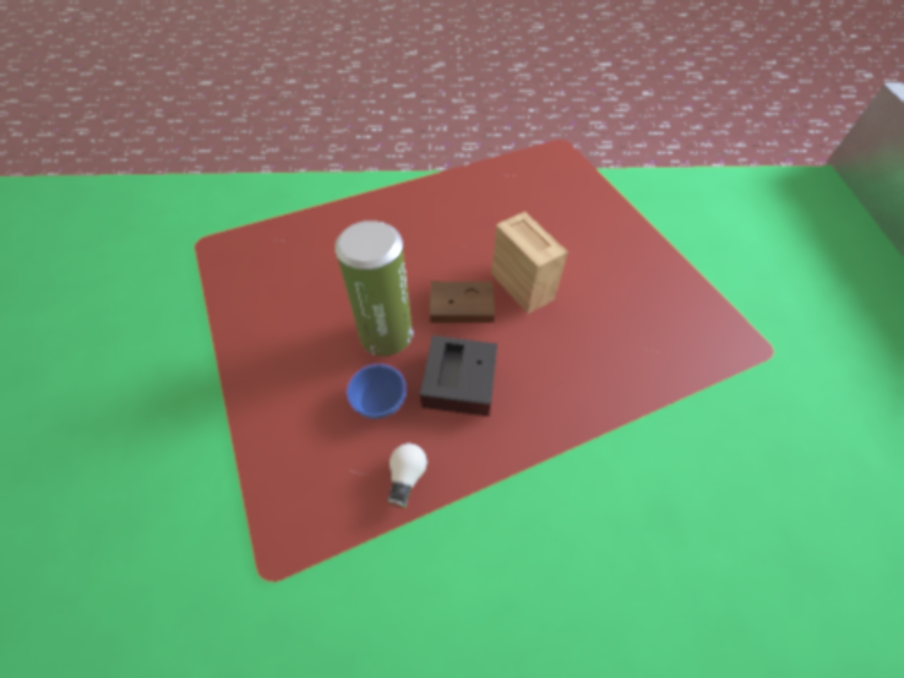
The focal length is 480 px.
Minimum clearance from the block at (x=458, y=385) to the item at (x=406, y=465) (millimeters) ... 43
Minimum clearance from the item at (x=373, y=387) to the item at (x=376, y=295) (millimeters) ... 20
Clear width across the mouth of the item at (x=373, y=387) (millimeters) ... 49
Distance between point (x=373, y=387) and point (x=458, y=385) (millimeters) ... 81
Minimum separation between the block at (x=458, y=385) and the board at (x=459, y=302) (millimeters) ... 35
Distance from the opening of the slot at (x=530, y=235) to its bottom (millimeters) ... 4
